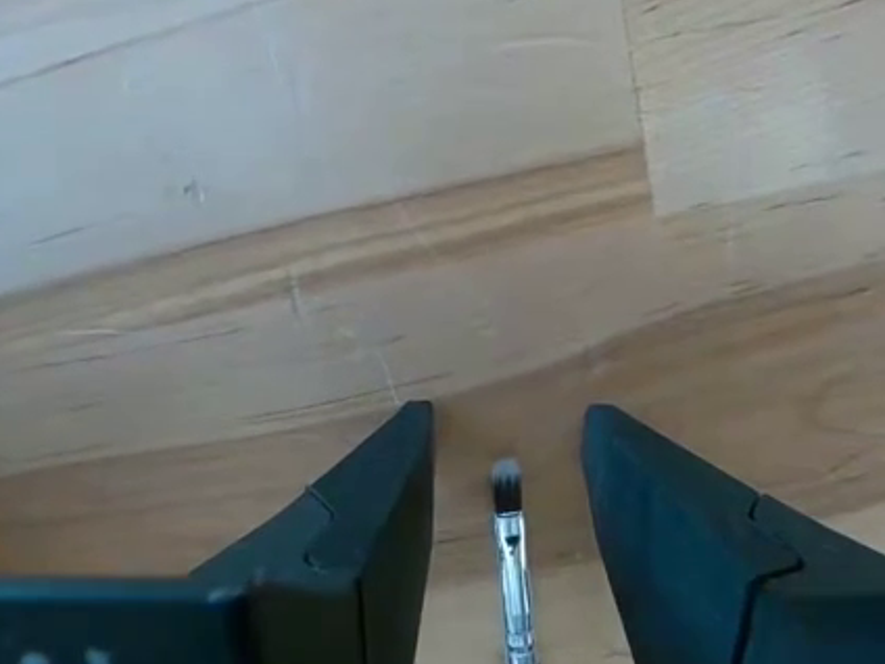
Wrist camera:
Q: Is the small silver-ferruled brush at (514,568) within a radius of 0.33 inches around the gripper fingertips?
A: no
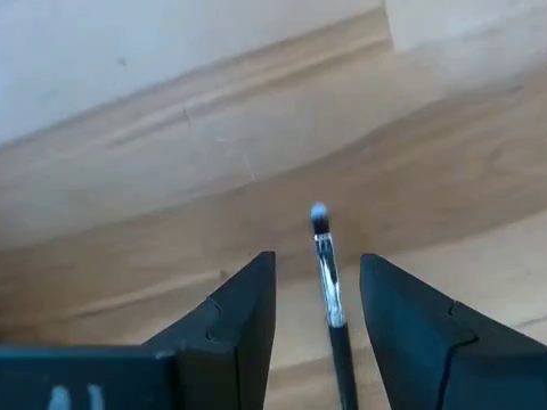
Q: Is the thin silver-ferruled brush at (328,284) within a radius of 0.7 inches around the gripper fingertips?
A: yes
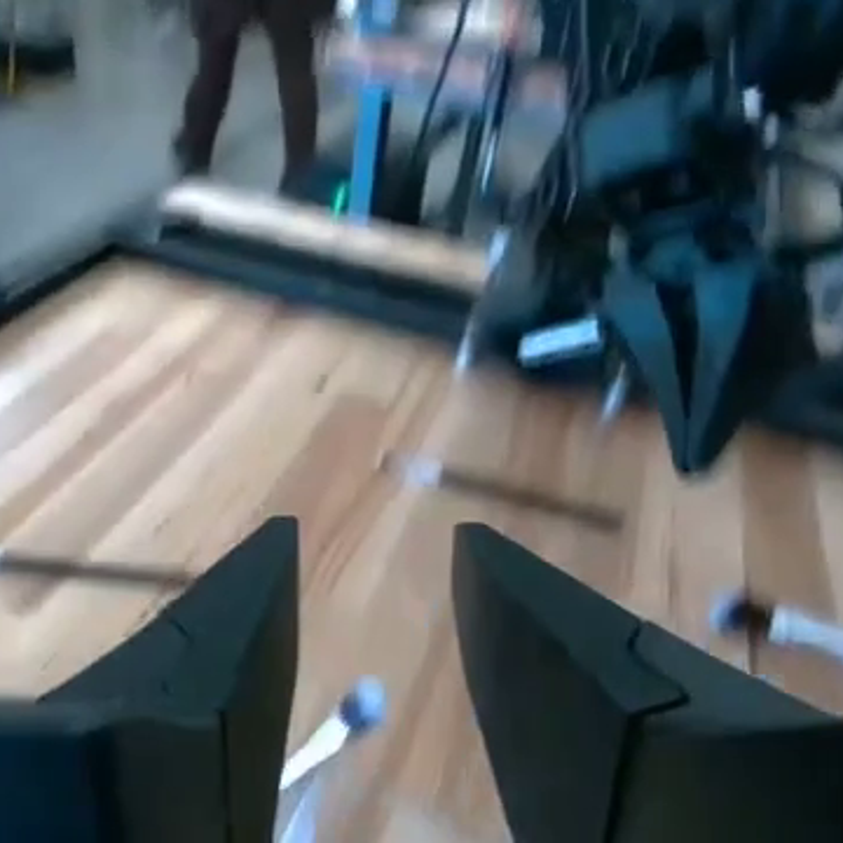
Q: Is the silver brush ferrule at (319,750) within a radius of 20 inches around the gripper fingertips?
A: yes
